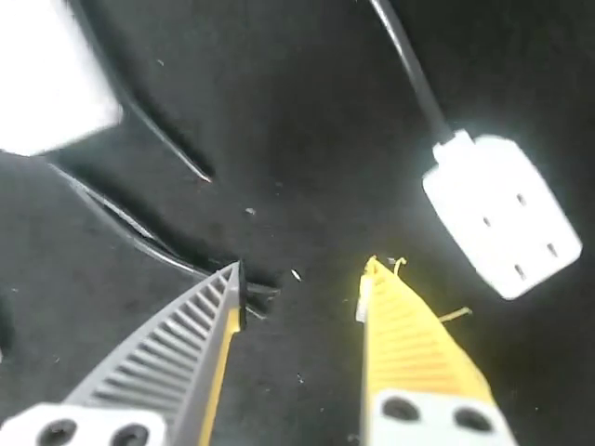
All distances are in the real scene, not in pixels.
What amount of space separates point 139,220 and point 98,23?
6.7 centimetres

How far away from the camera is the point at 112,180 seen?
15.2 cm

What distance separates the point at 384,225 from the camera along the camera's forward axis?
155mm

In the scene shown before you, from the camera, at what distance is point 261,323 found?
16.6 centimetres

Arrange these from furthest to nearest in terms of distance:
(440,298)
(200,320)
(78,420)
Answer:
1. (440,298)
2. (200,320)
3. (78,420)

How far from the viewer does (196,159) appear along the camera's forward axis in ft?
0.491

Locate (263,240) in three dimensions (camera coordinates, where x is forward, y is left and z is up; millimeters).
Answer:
(157, 9, -8)

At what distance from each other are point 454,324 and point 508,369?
0.030 m

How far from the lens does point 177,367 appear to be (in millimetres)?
88

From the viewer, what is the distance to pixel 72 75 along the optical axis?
12.8 cm

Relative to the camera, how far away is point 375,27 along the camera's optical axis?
5.40 inches

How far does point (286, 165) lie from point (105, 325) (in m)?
0.096

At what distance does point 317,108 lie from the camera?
5.67 inches

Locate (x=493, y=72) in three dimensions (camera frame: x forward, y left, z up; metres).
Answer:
(0.140, -0.068, 0.048)

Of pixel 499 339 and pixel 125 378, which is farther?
pixel 499 339

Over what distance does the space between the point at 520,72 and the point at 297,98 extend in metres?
0.074

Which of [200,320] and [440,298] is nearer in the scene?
[200,320]

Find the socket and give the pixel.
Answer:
(507, 217)
